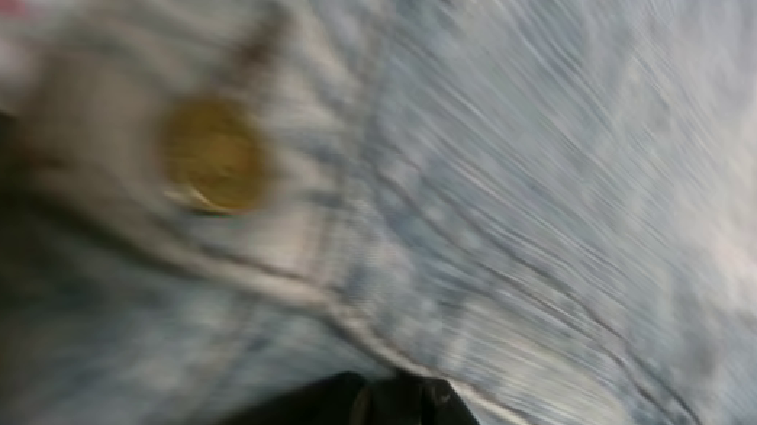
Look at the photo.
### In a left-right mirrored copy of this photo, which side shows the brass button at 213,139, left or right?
Right

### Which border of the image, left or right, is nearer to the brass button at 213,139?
Left

